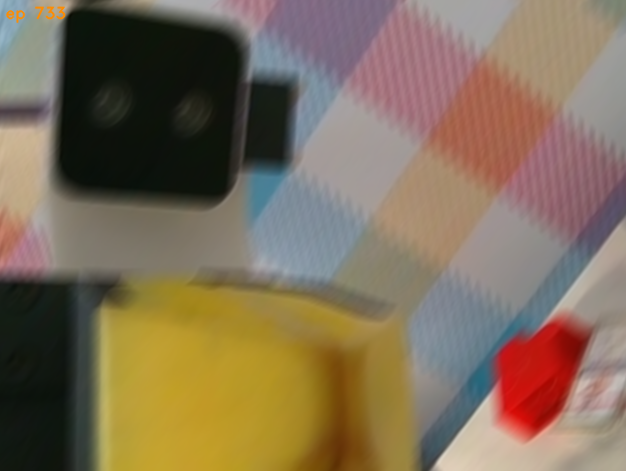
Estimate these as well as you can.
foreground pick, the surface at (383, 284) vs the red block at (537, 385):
the red block at (537, 385)
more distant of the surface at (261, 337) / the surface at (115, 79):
the surface at (115, 79)
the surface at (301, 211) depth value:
68.1 cm
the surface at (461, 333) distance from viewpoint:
71.7 cm
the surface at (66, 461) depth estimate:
14.7 cm
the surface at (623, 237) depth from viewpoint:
60.4 cm
